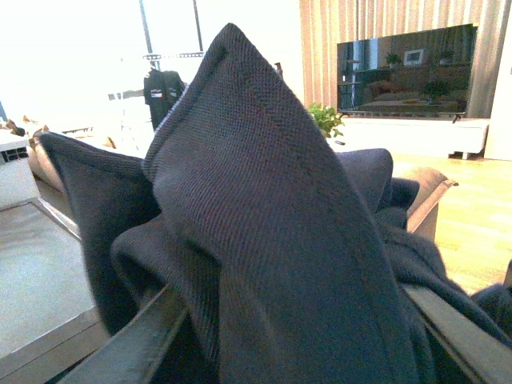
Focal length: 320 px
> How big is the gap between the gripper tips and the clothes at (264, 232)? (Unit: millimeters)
41
